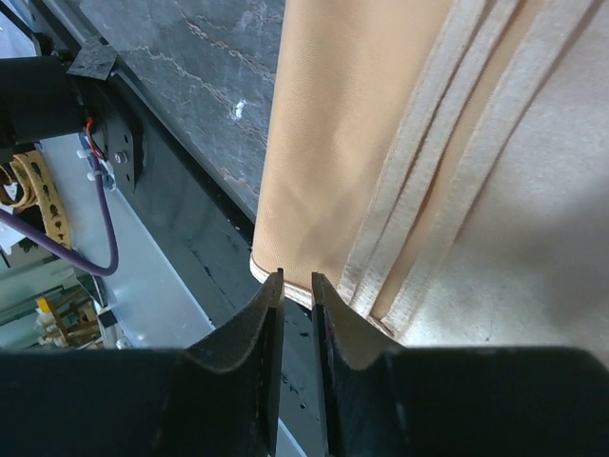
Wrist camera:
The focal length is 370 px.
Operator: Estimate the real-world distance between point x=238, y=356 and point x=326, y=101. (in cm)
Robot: Close to 8.7cm.
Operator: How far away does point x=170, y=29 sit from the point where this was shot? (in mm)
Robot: Close to 197mm.
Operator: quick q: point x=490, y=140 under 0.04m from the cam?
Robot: no
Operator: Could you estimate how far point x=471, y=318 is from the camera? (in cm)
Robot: Close to 12.1cm.
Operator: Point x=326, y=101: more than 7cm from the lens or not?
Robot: yes
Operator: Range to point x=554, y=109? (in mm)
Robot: The depth is 83mm.
